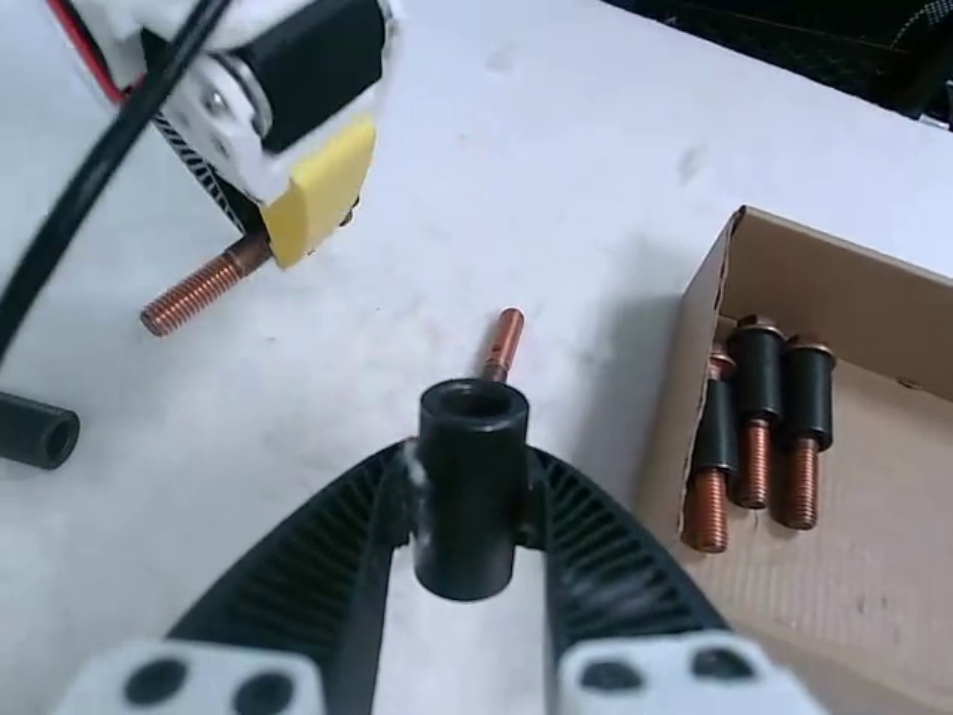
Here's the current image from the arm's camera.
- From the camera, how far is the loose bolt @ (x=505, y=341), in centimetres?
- Looks like 24.1cm.
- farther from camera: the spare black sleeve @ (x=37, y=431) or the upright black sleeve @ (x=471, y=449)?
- The spare black sleeve, it's more distant.
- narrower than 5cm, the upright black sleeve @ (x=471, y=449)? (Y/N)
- Y.
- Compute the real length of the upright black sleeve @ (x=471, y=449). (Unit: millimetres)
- close to 40mm
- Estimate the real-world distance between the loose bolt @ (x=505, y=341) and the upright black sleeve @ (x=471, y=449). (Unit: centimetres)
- I'd say 13.3cm.
